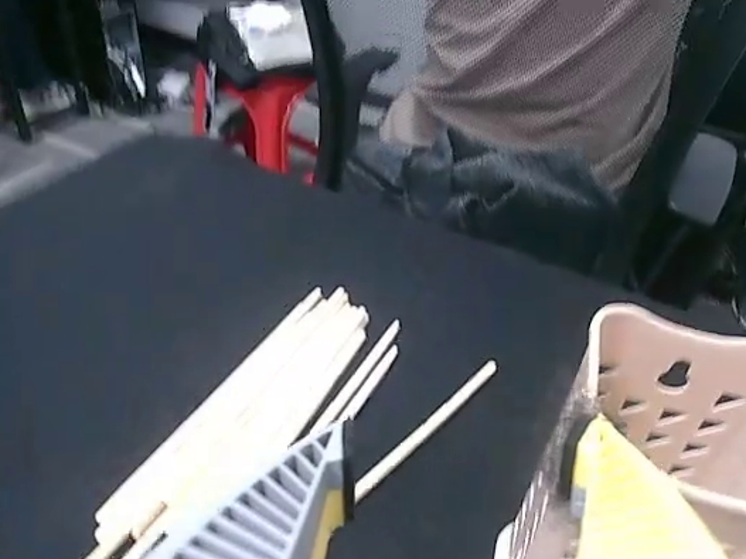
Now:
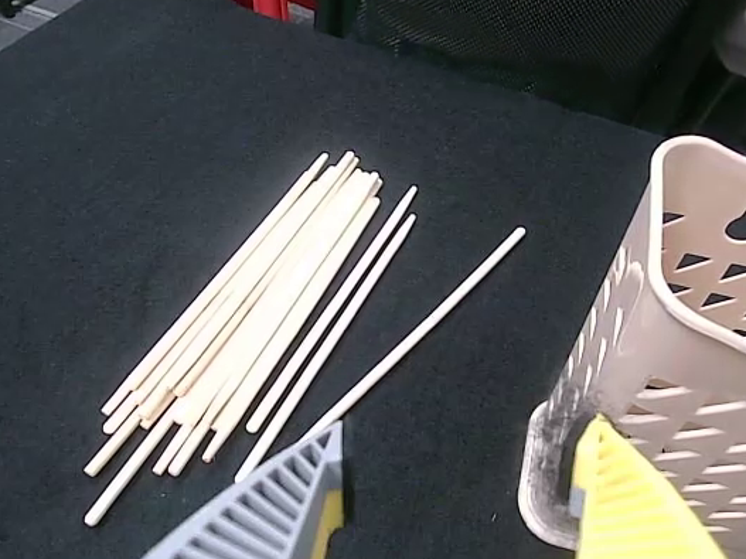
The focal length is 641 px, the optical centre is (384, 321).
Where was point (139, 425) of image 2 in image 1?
[129, 534]
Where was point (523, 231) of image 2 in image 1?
[494, 364]
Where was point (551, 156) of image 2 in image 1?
[520, 300]
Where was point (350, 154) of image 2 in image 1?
[341, 290]
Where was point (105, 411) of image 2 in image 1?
[97, 518]
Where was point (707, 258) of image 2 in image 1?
[644, 402]
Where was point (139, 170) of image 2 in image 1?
[149, 295]
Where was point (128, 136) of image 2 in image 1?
[142, 264]
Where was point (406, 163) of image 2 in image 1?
[391, 299]
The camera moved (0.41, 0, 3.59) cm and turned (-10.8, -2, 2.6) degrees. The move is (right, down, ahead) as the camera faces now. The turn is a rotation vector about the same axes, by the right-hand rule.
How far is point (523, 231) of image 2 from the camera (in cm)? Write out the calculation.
Same point in image 1: (494, 364)
Lens distortion: small
Corrected for the turn = (494, 364) rotated by (10.8, 2, -2.6) degrees = (517, 237)
Parallax in x = 517 - 523 = -6 px, too small to triangulate
Estimated depth ≈ 38.4 cm
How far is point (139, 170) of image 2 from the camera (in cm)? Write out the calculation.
Same point in image 1: (149, 295)
Lens distortion: small
Corrected for the turn = (149, 295) rotated by (10.8, 2, -2.6) degrees = (165, 183)
Parallax in x = 165 - 139 = 26 px
Pixels from centre = 165 - 384 = -219 px
Depth = (focal length * move right - pixels from centre * move ahead) / parallax = (641 * 0.41 - (-219) * 3.59) / 26 = (262.81 - (-786.21)) / 26 = 1049.02 / 26 = 40.3 cm
